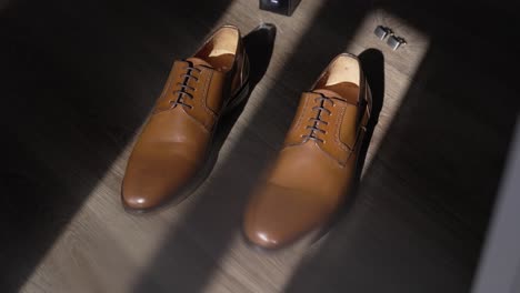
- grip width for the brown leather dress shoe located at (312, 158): 9.6 centimeters
